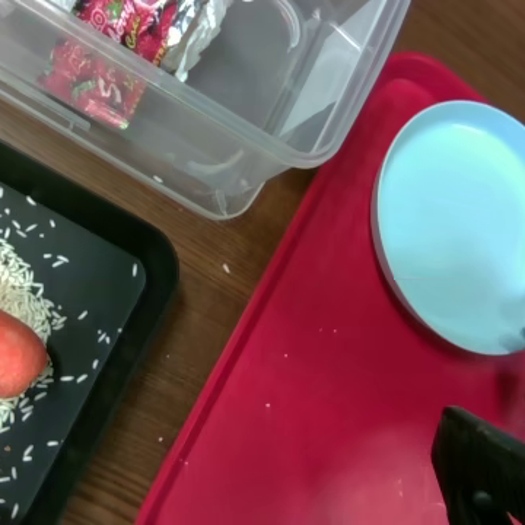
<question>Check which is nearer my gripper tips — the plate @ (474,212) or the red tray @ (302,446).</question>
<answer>The red tray</answer>
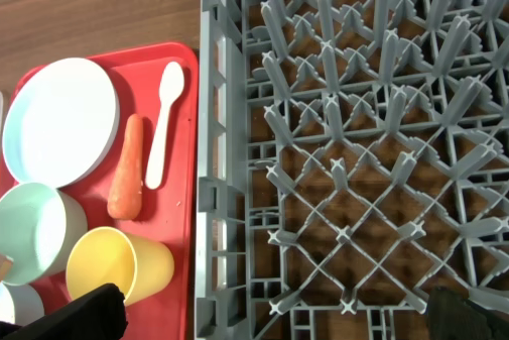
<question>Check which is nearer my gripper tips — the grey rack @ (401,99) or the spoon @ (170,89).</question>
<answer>The grey rack</answer>
